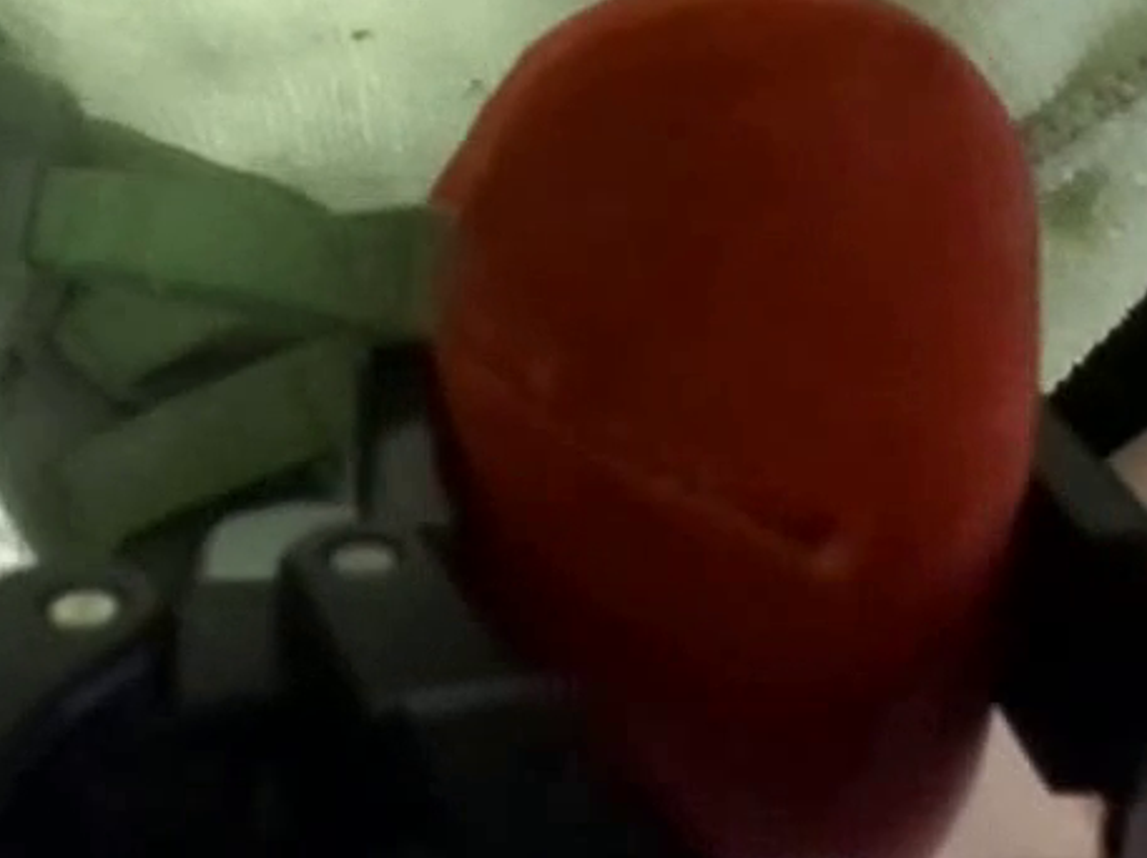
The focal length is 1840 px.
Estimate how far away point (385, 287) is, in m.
0.170
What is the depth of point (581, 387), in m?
0.148
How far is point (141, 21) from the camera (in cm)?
24.1
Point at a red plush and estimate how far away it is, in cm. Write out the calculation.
Pixel: (741, 284)
Edges: (441, 412), (1031, 421)
Size in pixels = sqrt((1031 - 441)^2 + (421 - 412)^2) = 590 px
Real size: about 4.7 cm
Distance from the camera = focal length * real size / size in pixels = 1840 * 4.7 / 590 = 14.7 cm
